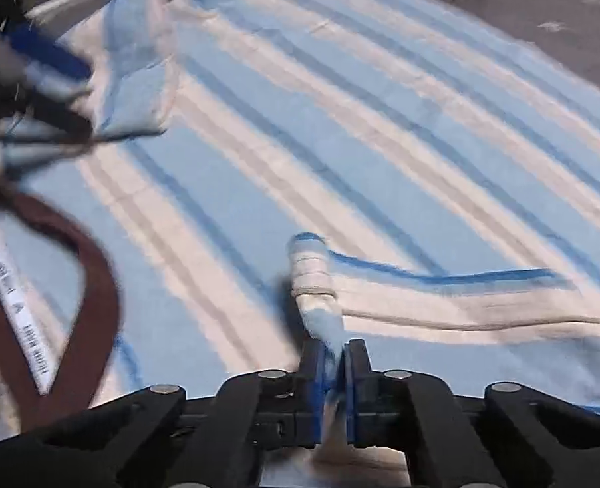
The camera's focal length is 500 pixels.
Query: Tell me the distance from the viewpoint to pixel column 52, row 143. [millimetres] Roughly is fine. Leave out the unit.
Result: 265
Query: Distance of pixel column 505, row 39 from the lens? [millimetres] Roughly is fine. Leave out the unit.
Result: 387
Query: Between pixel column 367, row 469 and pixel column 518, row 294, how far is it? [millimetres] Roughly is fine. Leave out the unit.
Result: 101
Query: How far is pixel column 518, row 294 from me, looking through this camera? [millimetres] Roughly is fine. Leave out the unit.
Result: 204
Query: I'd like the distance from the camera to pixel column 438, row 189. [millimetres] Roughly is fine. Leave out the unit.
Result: 267
